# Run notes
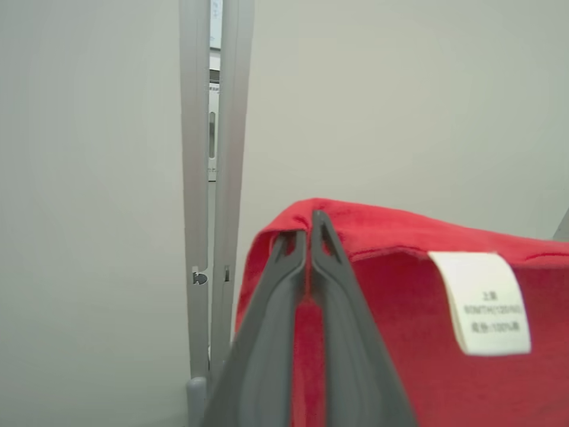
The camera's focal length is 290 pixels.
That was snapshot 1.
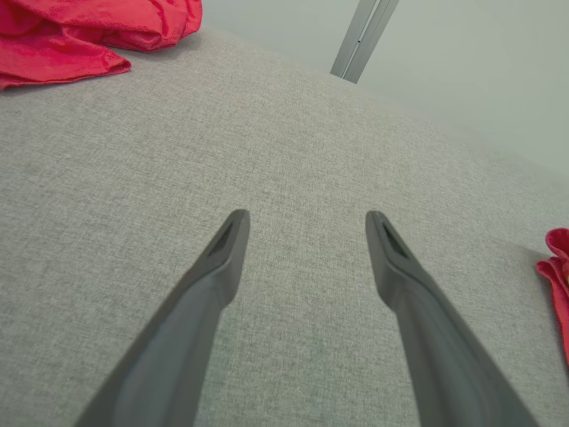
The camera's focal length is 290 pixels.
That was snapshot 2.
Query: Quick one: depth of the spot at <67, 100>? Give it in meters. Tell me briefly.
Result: Looks like 0.202 m.
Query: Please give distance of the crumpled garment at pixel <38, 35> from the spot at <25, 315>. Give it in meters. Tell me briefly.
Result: Around 0.228 m, point to point.
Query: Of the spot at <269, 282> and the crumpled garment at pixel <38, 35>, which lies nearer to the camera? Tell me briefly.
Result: Pretty sure it's the spot at <269, 282>.
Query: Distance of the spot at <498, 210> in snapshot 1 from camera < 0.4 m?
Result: No
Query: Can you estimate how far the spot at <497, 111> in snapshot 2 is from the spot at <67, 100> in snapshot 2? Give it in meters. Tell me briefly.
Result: They're about 0.879 m apart.
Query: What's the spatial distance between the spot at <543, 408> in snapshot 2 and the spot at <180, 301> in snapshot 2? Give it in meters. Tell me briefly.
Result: Just about 0.237 m.
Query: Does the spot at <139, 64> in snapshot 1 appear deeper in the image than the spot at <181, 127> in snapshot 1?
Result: No
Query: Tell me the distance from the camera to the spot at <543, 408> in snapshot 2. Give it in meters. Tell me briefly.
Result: 0.170 m.
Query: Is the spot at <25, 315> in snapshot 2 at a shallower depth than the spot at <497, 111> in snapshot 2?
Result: Yes
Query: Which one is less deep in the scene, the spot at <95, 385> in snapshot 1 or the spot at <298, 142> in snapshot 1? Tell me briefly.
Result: Going with the spot at <298, 142> in snapshot 1.
